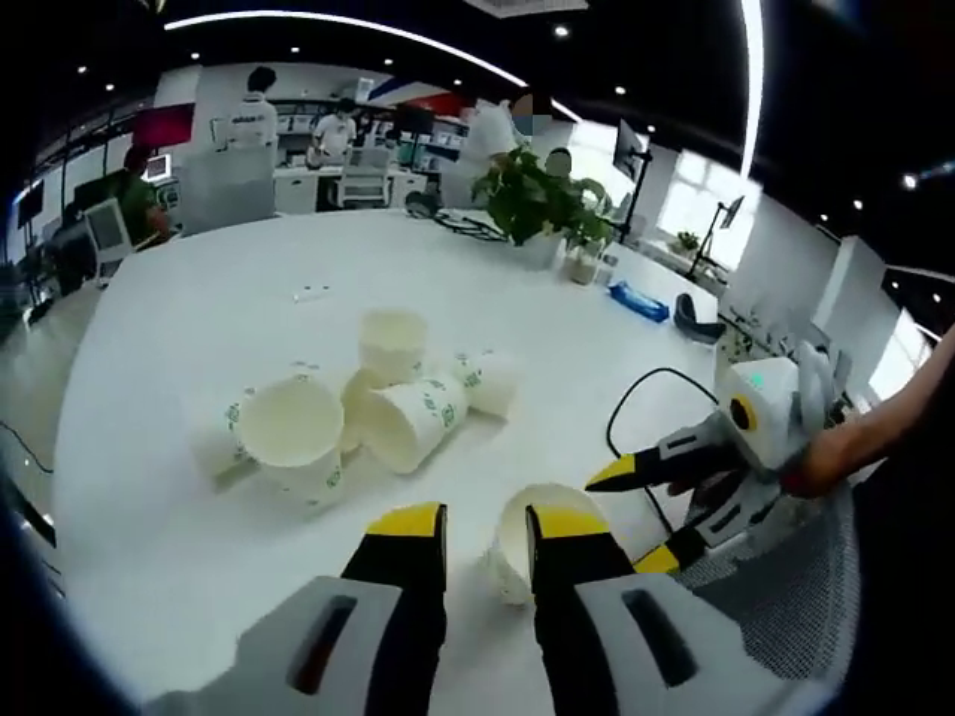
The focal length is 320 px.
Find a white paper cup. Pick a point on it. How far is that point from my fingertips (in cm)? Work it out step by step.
Where the fingertips would meet: pixel (479, 480), depth: about 12.4 cm
White paper cup: pixel (393, 339), depth: about 26.7 cm
Forward = object depth - fingertip depth = 26.7 - 12.4 = 14.3 cm
Right of the fingertips: about -7.8 cm
Down from the fingertips: about -6.7 cm
Distance = sqrt(forward^2 + right^2 + down^2) = sqrt(14.3^2 + (-7.8)^2 + (-6.7)^2) = 17.6 cm
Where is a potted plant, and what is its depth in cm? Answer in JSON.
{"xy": [539, 208], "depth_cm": 70.9}
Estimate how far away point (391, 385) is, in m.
0.272
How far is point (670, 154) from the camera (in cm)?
378.8
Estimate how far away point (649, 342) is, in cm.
62.1
